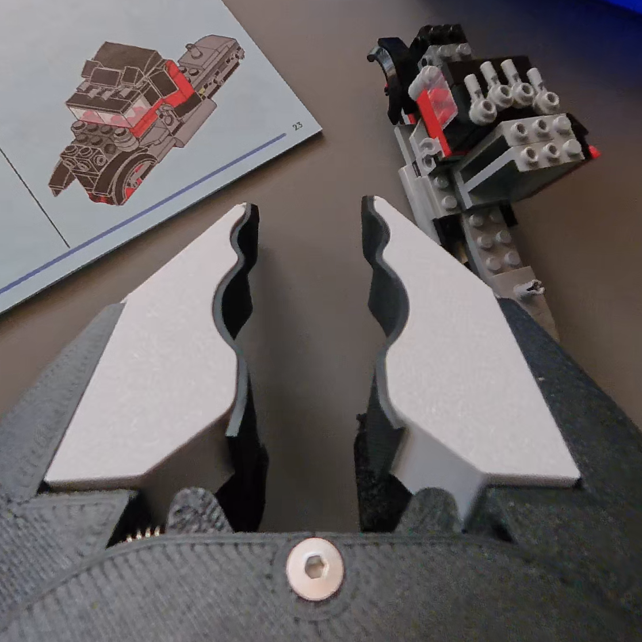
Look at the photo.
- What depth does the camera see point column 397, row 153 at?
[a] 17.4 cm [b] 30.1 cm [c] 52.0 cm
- [a] 17.4 cm
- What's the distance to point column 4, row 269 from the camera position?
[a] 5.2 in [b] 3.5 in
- [a] 5.2 in
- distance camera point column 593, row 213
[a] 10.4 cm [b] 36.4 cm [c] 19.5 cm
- [c] 19.5 cm
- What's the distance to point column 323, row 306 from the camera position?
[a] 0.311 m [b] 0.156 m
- [b] 0.156 m
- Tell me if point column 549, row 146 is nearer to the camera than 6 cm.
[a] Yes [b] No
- [b] No
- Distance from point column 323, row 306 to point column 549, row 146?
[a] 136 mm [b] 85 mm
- [b] 85 mm
